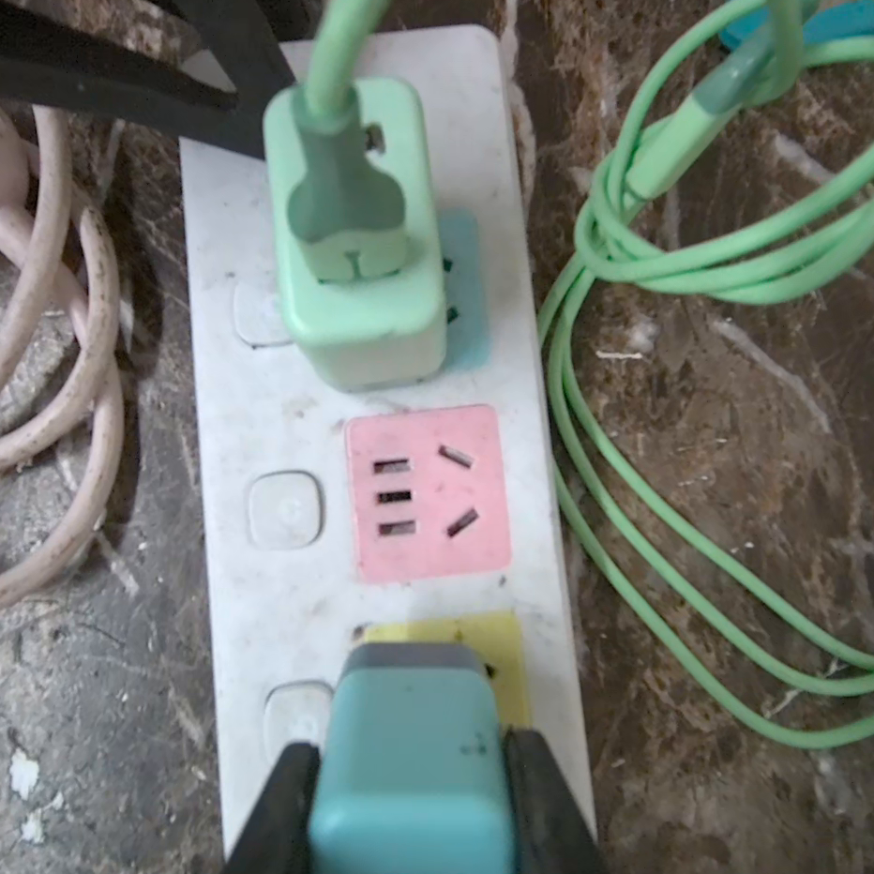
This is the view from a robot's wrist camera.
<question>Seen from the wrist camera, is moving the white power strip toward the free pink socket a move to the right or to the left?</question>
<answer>Right.</answer>
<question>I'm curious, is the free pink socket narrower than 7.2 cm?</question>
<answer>Yes.</answer>
